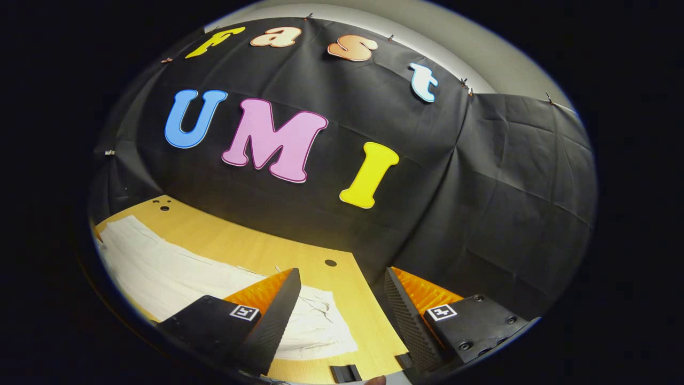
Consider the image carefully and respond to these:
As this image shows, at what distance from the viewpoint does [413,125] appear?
0.735 meters

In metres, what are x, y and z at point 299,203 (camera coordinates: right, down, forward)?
(-0.197, 0.035, 0.750)

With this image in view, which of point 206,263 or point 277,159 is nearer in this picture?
point 206,263

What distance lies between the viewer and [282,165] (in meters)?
0.674

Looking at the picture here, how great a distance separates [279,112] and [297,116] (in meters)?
0.082

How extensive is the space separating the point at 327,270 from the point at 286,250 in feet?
0.693

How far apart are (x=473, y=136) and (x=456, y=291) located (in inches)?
40.15

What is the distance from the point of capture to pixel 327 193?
0.763 m

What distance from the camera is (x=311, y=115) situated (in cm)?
63.7

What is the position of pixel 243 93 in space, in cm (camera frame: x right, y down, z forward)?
(-42.4, -49.4, 50.7)

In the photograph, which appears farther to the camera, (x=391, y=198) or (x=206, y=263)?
(x=391, y=198)

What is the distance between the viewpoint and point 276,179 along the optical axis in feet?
2.269

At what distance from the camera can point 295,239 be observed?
0.811 meters

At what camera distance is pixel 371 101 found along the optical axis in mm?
660

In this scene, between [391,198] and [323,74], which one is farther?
[391,198]

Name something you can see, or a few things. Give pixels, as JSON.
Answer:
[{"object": "trousers", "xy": [213, 289]}]

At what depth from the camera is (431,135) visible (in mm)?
768

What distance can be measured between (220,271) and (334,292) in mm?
410
